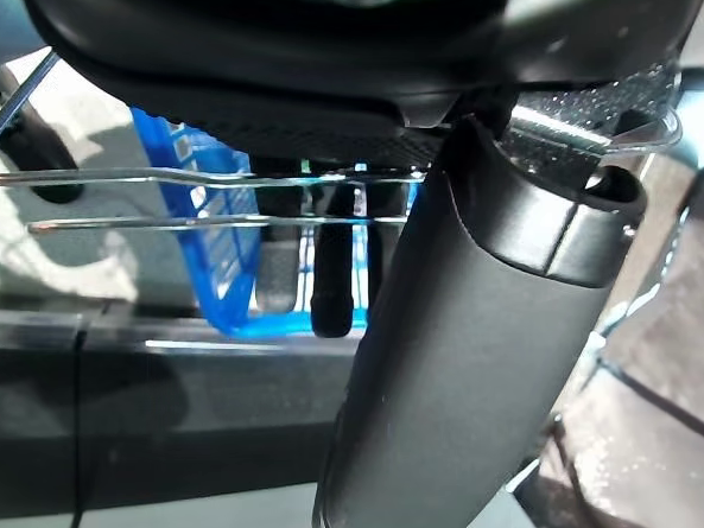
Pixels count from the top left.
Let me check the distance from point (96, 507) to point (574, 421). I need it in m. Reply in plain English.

In the real scene, point (96, 507) and point (574, 421) are separated by 0.983 m, point to point.

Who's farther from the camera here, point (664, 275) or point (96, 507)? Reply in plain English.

Seen from the camera, of point (664, 275) and point (96, 507) the further one is point (664, 275).

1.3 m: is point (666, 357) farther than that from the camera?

No.

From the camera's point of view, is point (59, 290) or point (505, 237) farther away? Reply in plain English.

Comparing how far point (505, 237) and point (59, 290) are from the camera, the farther is point (59, 290).

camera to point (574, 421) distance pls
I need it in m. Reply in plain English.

The scene depth at point (574, 421) is 0.923 m.

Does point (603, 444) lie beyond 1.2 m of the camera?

No.

